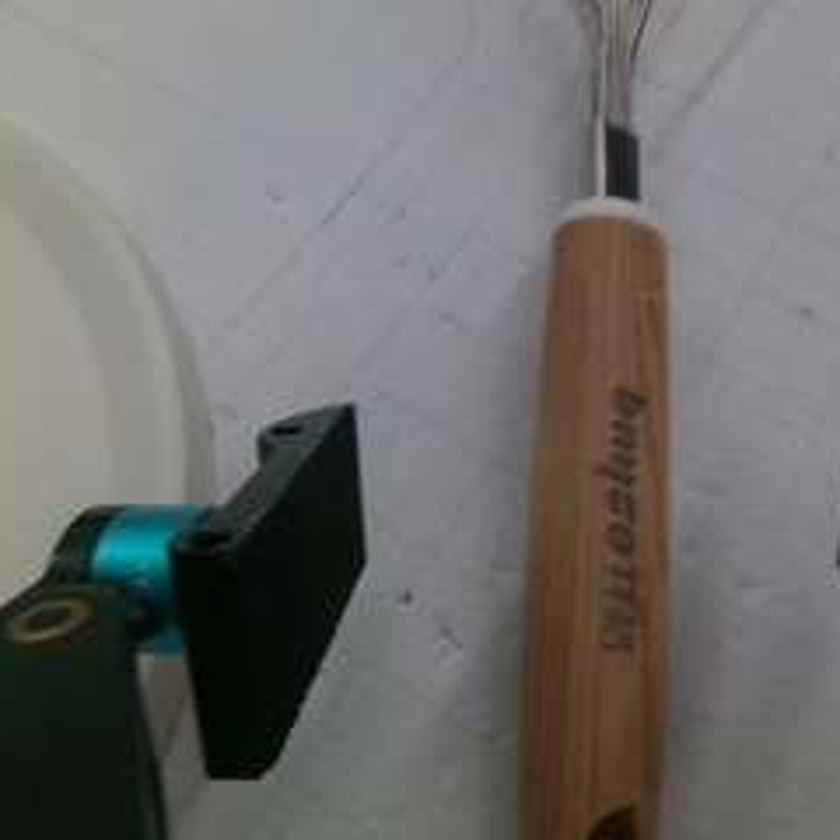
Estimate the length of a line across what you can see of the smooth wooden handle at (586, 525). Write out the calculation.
True size ≈ 2.1 cm
Endpoints: (534, 524), (667, 527)
Size in the image = √((667 − 534)² + (527 − 524)²) = 133 px
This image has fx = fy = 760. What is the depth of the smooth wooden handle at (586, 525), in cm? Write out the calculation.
Distance from the camera = focal length × true size / size in the image = 760 × 2.1 / 133 = 12.0 cm
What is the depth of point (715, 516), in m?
0.140
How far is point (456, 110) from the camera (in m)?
0.180
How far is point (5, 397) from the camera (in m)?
0.128
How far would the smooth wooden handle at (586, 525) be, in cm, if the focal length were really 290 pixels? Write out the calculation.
Distance from the camera = focal length × true size / size in the image = 290 × 2.1 / 133 = 4.6 cm
